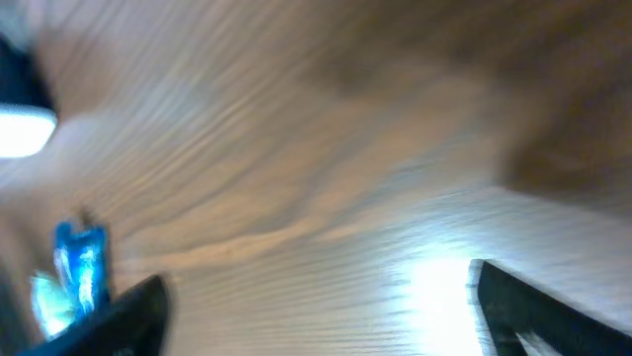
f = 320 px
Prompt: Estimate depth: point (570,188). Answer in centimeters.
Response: The depth is 10.7 cm.

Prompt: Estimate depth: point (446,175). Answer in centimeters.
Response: The depth is 12.9 cm.

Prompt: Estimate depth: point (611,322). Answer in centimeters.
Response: The depth is 10.9 cm.

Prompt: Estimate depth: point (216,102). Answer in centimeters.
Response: The depth is 19.0 cm.

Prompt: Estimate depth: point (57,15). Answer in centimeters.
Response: The depth is 26.5 cm.

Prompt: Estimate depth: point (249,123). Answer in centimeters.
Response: The depth is 17.9 cm.

